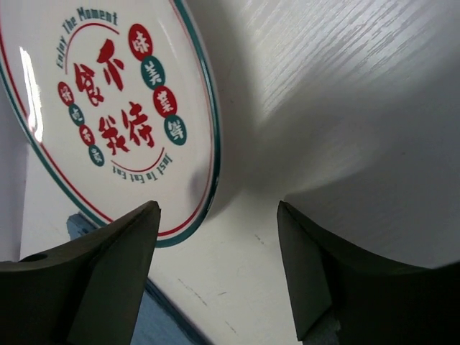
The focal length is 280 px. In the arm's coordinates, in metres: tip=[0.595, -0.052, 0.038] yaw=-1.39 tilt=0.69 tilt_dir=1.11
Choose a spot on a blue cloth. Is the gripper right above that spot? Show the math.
Blue cloth: at (162, 326)
Spot straight below the gripper: (238, 191)
Error right in the image ≈ -0.085 m
Error up in the image ≈ -0.194 m
Image right, in the arm's axes = (cos(yaw), sin(yaw)) = (cos(-1.39), sin(-1.39)) = (0.180, -0.984)
Image up, in the arm's axes = (-sin(yaw), cos(yaw)) = (0.984, 0.180)
Move = error right × image right + error up × image up = -0.085 × (0.180, -0.984) + (-0.194) × (0.984, 0.180) = (-0.206, 0.049) m
Goal = tip + move = (0.595, -0.052) + (-0.206, 0.049) = (0.389, -0.003) m
Length of the move = √((-0.206)² + 0.049²) = 0.212 m
Lined up (within 0.02 m)? 0.212 ≥ 0.02, so no
